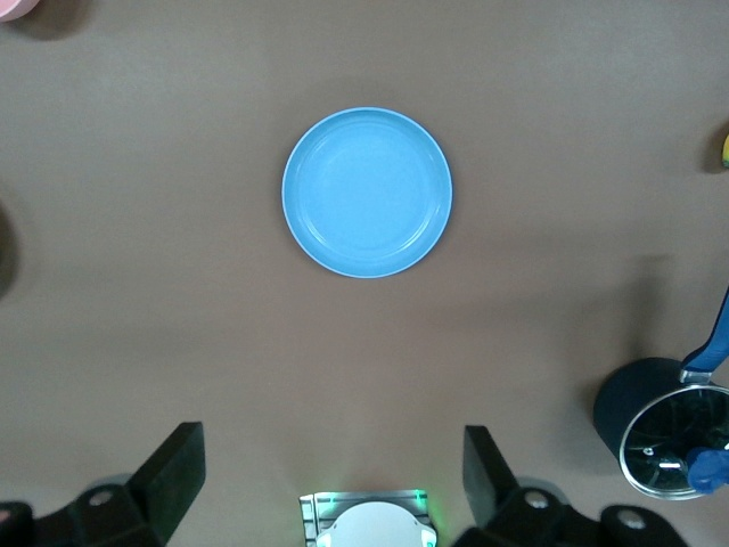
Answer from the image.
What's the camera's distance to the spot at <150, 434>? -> Estimated at 64 cm.
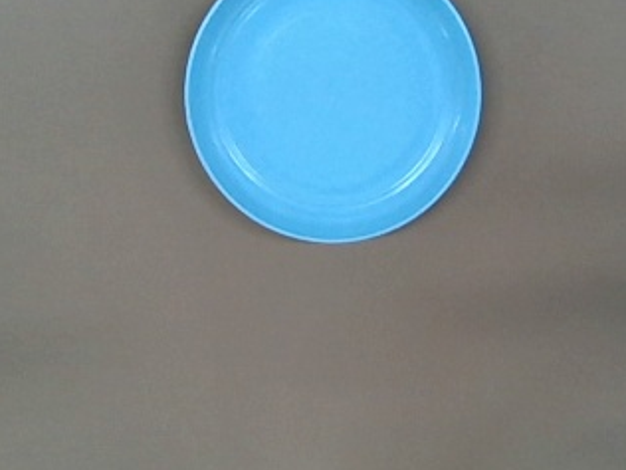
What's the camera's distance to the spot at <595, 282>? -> Estimated at 57 cm.
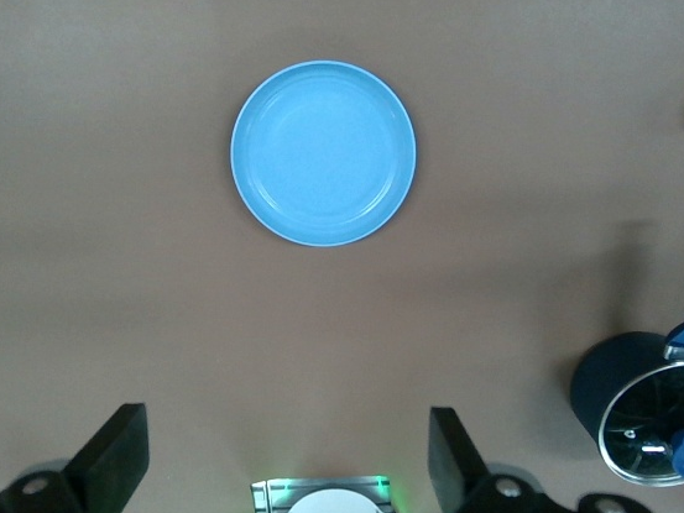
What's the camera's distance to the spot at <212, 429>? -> Estimated at 64 cm.
